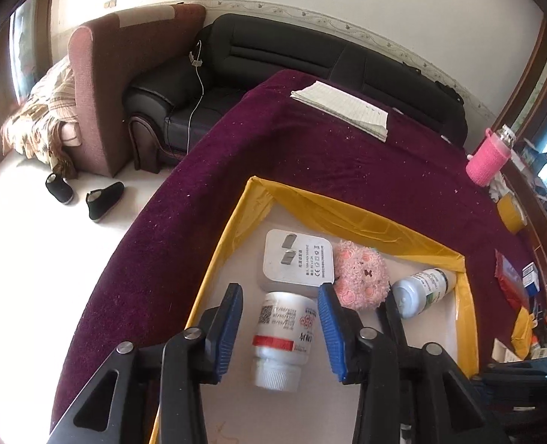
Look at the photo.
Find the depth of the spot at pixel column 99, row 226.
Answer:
899 mm.
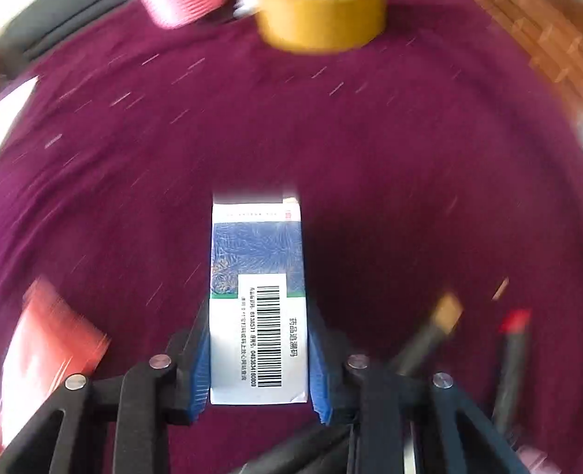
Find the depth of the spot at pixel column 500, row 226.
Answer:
135 mm.
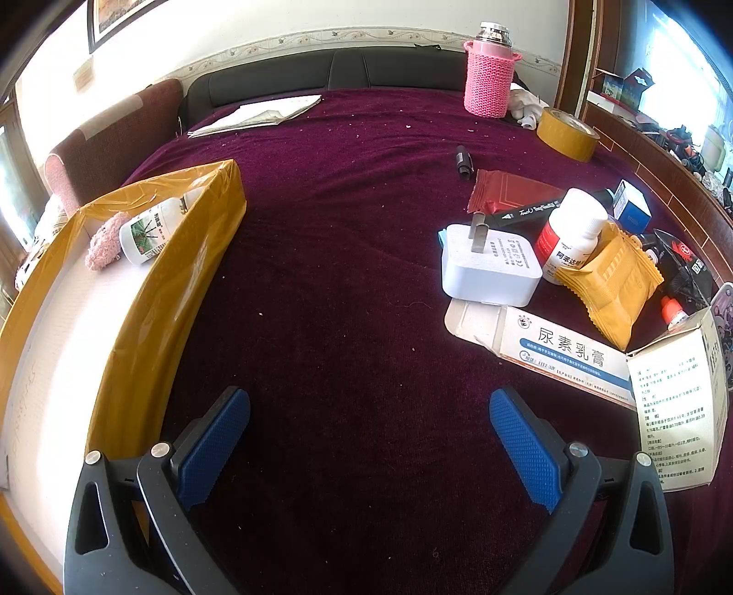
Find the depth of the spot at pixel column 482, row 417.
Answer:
103 mm.
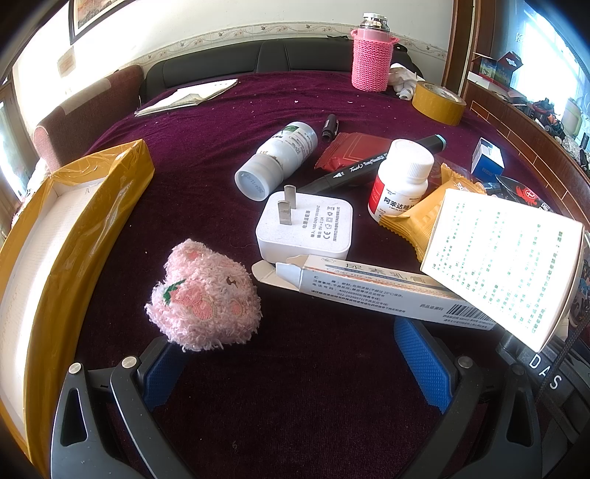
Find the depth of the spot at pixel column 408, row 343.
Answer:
88 mm.
